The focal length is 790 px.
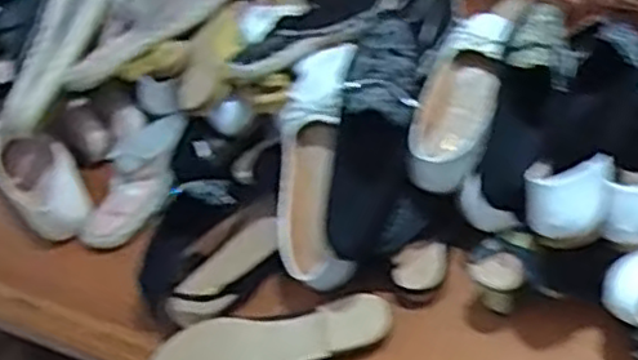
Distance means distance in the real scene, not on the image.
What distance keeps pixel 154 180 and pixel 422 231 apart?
0.379 m

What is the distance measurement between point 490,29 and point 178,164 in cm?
41.5

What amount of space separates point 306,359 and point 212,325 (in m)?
0.112

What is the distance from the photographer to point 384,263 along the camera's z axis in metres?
0.848

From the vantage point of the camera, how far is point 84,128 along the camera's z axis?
1.130m

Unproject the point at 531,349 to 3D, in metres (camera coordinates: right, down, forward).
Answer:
(0.210, 0.169, 0.765)

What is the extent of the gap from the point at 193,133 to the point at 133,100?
4.67 inches

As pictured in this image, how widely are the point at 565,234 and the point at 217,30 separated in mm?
615

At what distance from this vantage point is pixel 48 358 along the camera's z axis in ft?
5.787

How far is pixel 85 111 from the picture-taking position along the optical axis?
1.145 metres

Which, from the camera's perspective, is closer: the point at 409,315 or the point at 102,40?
the point at 409,315

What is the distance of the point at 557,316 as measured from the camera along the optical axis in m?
0.762

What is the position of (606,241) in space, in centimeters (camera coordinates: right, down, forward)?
(27.7, 6.1, 73.2)

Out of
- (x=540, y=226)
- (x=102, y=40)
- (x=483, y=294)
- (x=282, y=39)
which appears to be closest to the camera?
(x=540, y=226)

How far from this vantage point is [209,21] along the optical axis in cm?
113.6

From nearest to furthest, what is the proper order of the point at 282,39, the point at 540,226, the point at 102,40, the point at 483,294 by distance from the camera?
1. the point at 540,226
2. the point at 483,294
3. the point at 282,39
4. the point at 102,40

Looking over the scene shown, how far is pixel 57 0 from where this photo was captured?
113.2 cm

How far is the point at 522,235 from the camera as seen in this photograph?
79.1cm

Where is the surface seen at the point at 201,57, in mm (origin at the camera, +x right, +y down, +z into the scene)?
(-145, -159, 1084)

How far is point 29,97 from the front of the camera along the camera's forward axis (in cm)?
107.5

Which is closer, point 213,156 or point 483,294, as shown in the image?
point 483,294

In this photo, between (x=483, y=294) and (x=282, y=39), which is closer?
(x=483, y=294)

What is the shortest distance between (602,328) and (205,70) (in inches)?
23.86
